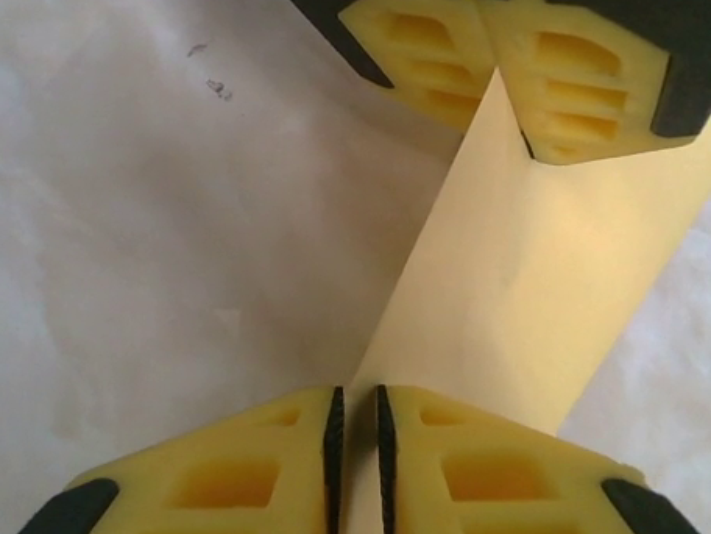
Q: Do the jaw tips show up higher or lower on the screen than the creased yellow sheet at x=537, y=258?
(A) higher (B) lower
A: B
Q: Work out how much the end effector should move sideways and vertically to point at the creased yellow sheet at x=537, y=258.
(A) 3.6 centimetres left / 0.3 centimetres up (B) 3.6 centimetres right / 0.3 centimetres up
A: B
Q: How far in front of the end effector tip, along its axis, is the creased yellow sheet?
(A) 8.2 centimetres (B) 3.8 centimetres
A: B
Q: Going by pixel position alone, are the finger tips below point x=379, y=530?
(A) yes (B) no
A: B
